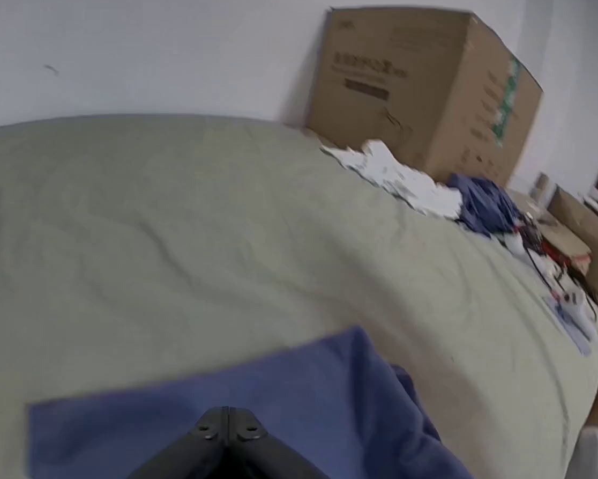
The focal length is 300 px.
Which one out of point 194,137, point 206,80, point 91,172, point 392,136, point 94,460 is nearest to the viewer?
point 94,460

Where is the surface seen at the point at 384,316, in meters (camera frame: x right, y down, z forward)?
(0.088, 0.074, 0.295)

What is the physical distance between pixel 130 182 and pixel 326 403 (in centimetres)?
39.0

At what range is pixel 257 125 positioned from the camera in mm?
945

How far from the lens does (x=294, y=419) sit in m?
0.172

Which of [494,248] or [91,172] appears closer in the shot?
[91,172]

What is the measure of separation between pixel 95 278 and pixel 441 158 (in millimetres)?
778

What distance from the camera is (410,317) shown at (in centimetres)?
30.6

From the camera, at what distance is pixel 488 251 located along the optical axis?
570mm

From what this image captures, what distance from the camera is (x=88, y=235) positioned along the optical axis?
0.267m

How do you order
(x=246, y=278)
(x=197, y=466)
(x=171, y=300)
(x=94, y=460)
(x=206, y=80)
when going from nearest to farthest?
(x=197, y=466)
(x=94, y=460)
(x=171, y=300)
(x=246, y=278)
(x=206, y=80)

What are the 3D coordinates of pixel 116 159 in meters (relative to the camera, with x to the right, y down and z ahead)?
(-0.313, -0.154, 0.462)

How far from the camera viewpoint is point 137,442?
0.410 ft

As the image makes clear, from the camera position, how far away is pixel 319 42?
3.334 ft

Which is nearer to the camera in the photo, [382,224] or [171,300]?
[171,300]

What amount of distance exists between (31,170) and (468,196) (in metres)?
0.905

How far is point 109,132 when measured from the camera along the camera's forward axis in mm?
604

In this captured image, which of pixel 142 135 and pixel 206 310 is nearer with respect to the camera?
pixel 206 310

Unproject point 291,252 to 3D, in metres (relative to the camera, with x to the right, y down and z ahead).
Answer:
(-0.008, 0.015, 0.343)

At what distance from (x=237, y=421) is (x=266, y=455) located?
2.0cm

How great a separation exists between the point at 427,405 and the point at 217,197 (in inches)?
13.92

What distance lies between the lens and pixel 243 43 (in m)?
0.904

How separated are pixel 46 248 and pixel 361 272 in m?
0.344
